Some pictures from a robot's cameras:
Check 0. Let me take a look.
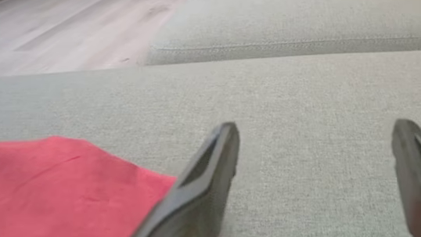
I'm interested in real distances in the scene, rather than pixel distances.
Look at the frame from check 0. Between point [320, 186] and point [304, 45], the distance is 381 millimeters.
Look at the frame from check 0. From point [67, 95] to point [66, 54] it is 1356 millimeters.
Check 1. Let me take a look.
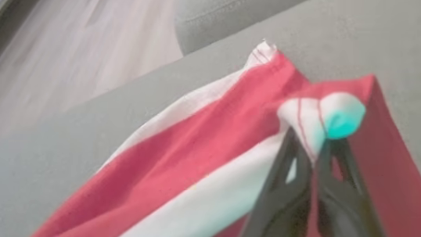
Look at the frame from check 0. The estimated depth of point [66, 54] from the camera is 1710 millimeters.
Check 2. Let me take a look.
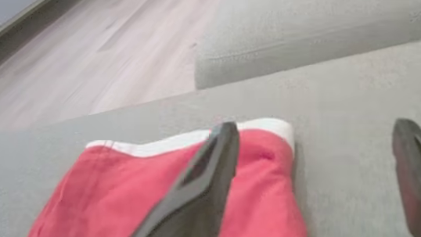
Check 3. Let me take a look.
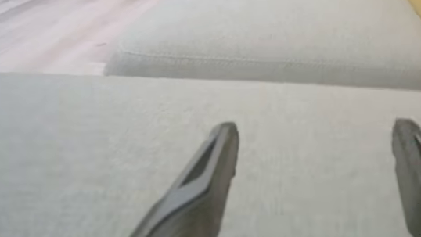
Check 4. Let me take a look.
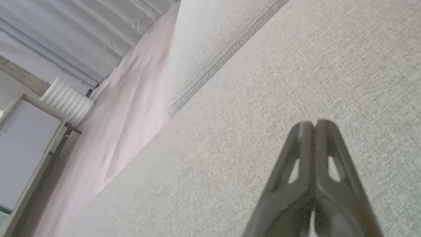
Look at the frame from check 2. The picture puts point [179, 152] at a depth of 278 millimeters.
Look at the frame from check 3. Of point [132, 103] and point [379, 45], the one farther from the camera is point [379, 45].
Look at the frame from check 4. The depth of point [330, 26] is 281 millimeters.
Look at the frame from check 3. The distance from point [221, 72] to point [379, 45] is 250 millimeters.
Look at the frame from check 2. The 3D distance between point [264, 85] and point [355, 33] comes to 167 millimeters.
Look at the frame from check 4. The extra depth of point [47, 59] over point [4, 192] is 1400 millimeters.
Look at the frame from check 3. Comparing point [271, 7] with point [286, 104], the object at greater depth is point [271, 7].
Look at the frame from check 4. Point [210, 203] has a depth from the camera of 274 millimeters.
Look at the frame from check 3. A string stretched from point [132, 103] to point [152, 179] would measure 125 millimeters.
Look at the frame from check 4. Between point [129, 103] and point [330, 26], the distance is 2357 millimeters.
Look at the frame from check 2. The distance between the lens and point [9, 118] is 1702 millimeters.
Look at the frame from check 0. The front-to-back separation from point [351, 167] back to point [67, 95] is 189 millimeters.
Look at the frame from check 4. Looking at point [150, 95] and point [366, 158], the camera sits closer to point [366, 158].
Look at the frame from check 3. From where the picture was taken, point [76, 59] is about 1409 millimeters away.
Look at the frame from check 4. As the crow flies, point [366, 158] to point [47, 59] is 4032 millimeters.
